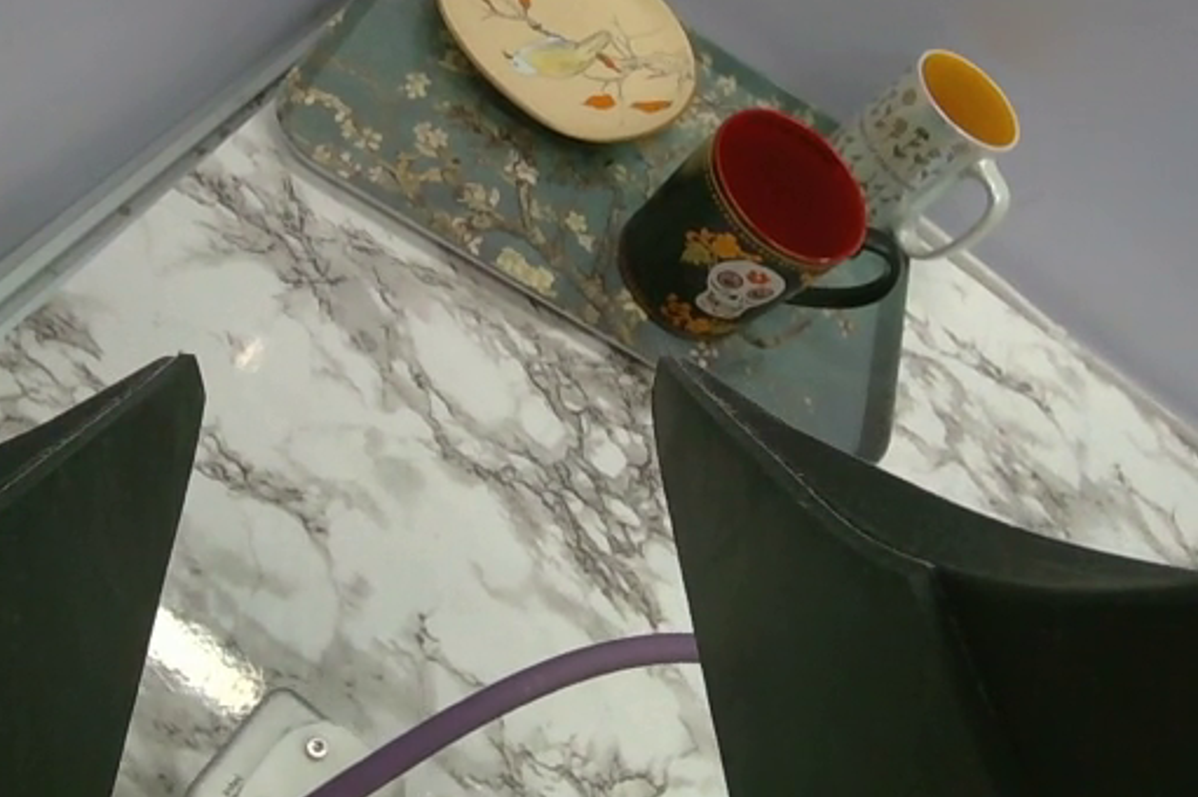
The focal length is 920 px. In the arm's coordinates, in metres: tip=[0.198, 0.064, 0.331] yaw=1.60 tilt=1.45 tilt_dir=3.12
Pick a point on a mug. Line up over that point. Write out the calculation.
Mug: pixel (742, 242)
Where the gripper would land: (190, 672)
Offset right in the image ≈ 0.250 m
Offset up in the image ≈ 0.216 m
Image right, in the arm's axes = (cos(yaw), sin(yaw)) = (cos(1.60), sin(1.60)) = (-0.029, 1.000)
Image up, in the arm's axes = (-sin(yaw), cos(yaw)) = (-1.000, -0.029)
Move = offset right × image right + offset up × image up = 0.250 × (-0.029, 1.000) + 0.216 × (-1.000, -0.029) = (-0.223, 0.244) m
New position = tip + move = (0.198, 0.064) + (-0.223, 0.244) = (-0.025, 0.308) m
Length of the move = √((-0.223)² + 0.244²) = 0.331 m
Lined up to begin with (within 0.02 m)? 0.331 ≥ 0.02, so no
